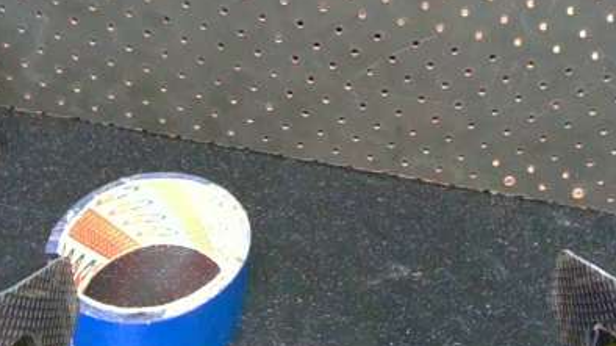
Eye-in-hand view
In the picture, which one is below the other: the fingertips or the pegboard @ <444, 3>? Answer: The fingertips appear below the pegboard @ <444, 3> in the picture.
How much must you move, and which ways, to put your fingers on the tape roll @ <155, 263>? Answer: The displacement from the fingertips to the tape roll @ <155, 263> in the end-effector frame is 3.6 inches left, 5.5 inches down and 5.2 inches forward.
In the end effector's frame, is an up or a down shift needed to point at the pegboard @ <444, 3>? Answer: In the gripper's own frame, the vertical direction toward the pegboard @ <444, 3> is down.
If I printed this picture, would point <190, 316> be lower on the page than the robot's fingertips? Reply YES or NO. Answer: YES.
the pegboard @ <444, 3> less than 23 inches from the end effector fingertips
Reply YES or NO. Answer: YES
